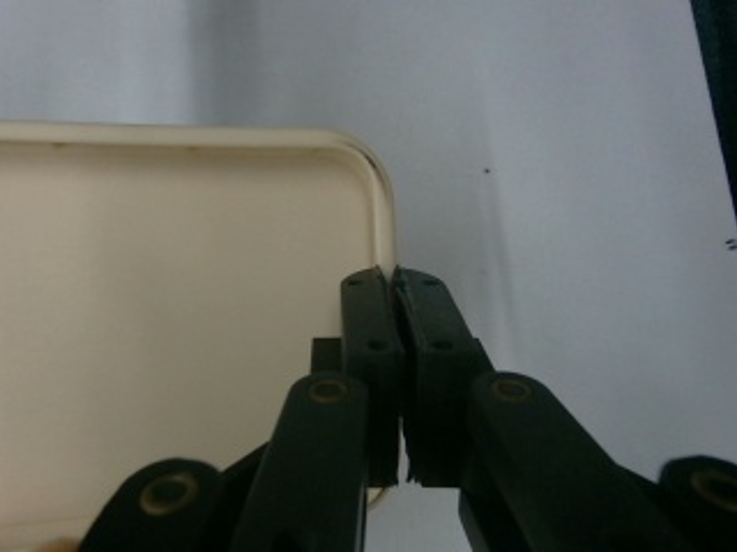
[INFO] point (268,311) depth from viewpoint (centimeters): 13.4
[INFO] farther of point (8,339) and point (3,109): point (3,109)
[INFO] camera depth of point (339,182) (centimeters): 13.0
[INFO] point (183,408) distance from lens (centimeters): 13.6
[INFO] point (558,120) depth estimate (centimeters): 15.6
[INFO] distance from camera to point (632,468) (centimeters): 14.1
[INFO] distance point (8,339) to point (268,311) (centimeters): 7.7
